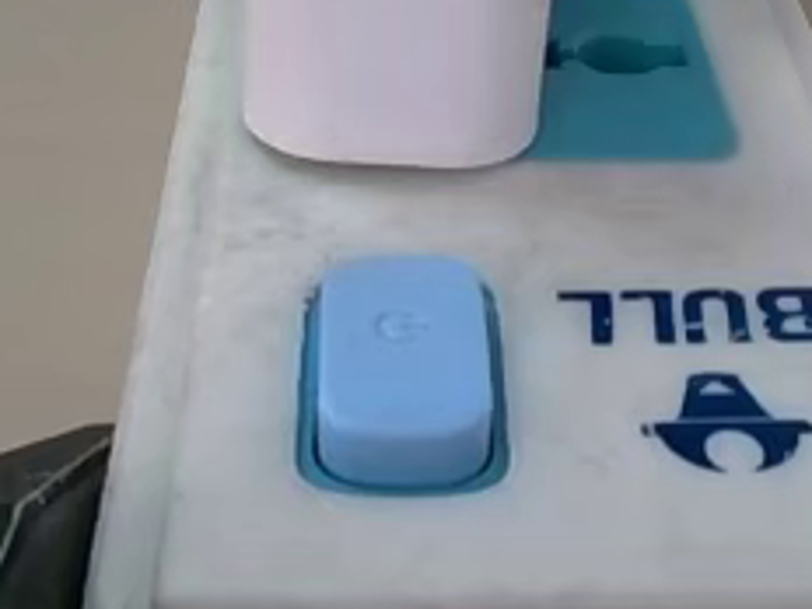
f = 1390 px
Swiping on a touchscreen showing this image from the blue switch straight over to the power strip, would the swipe go right or left? Answer in JSON. Answer: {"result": "right"}
To separate the power strip from the blue switch by inserting the gripper between them, on which side of the power strip does it enter in the image, right or left? Answer in JSON. Answer: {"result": "left"}
